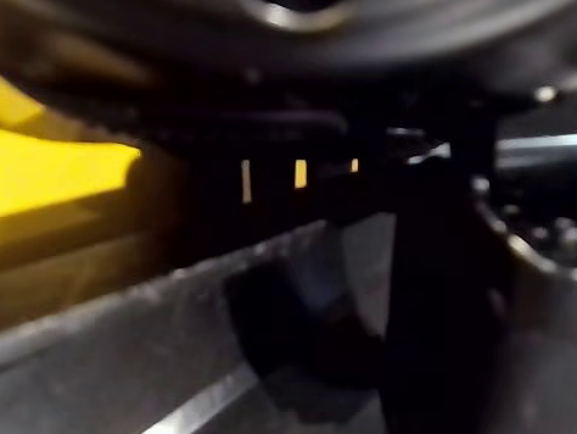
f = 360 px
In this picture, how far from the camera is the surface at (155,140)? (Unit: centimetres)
The depth is 7.0 centimetres.
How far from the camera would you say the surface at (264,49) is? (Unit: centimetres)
4.3 centimetres, roughly.
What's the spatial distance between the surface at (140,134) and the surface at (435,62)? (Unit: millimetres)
Roughly 49 millimetres.
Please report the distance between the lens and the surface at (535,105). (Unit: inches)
The camera is 1.9 inches from the surface at (535,105).
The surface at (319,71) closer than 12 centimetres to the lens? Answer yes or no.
Yes
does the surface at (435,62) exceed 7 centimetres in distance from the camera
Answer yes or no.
No
